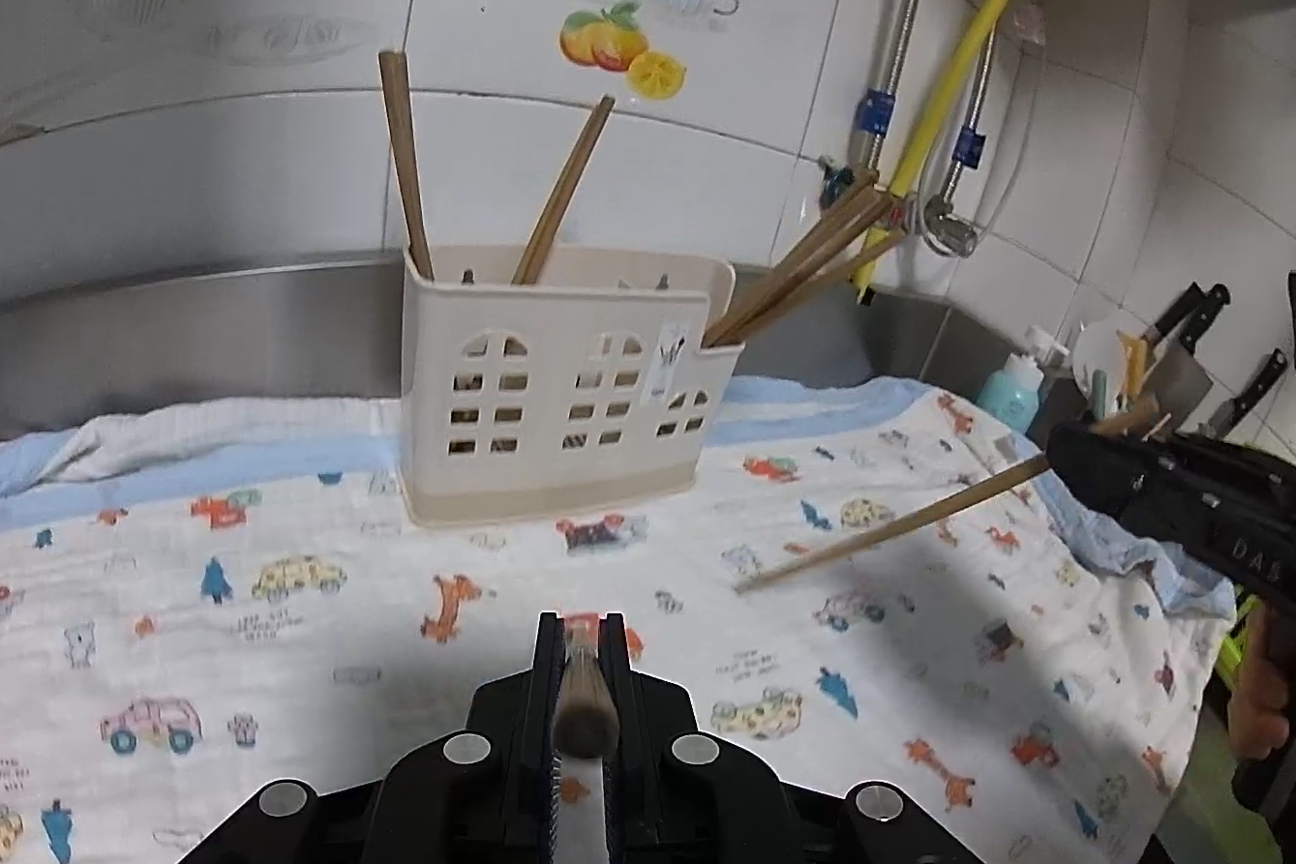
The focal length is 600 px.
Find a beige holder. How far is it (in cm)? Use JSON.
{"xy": [568, 394], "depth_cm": 30.1}
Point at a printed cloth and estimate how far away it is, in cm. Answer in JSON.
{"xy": [1025, 722], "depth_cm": 27.1}
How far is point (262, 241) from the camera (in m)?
0.317
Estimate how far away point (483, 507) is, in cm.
33.1
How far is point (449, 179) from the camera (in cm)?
34.6
